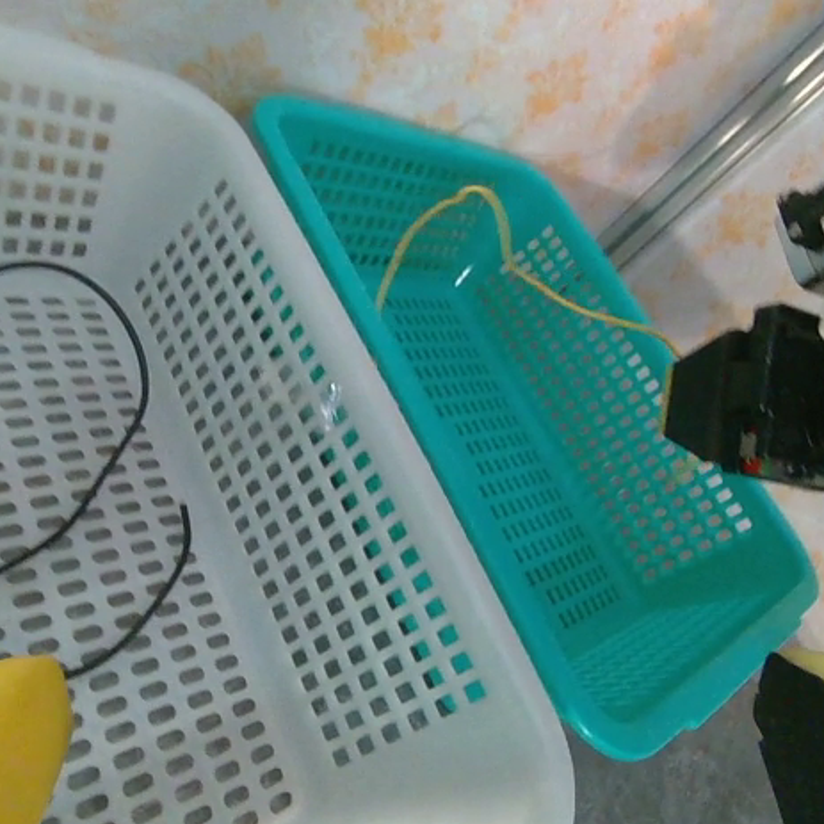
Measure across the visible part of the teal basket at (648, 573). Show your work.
Physical span ≈ 35.3 cm
Edge pixels: (413, 127), (720, 704)
Span in the image = √((720 − 413)² + (704 − 127)²) = 654 px
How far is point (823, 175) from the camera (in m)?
0.55
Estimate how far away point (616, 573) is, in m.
0.47
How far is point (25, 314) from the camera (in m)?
0.32
